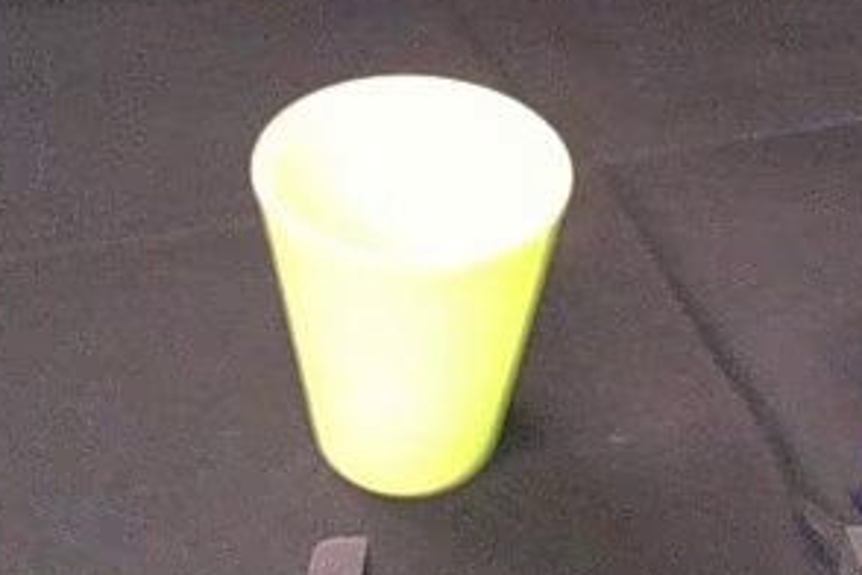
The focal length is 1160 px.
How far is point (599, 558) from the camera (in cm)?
26.2
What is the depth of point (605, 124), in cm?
39.7
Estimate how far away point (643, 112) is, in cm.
40.5
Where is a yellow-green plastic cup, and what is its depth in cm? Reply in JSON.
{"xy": [414, 192], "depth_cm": 26.6}
